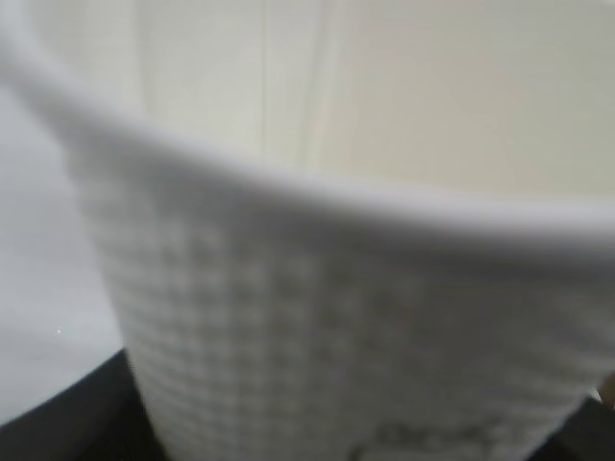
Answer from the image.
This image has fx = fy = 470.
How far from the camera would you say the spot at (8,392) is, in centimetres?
Approx. 19.2 centimetres.

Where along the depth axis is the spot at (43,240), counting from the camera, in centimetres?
Approx. 26.8 centimetres.

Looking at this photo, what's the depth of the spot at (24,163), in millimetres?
Approx. 327 millimetres.

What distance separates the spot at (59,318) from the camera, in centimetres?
Approx. 22.6 centimetres.

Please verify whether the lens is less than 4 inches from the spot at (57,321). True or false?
False.

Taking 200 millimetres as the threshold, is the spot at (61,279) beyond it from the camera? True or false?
True.

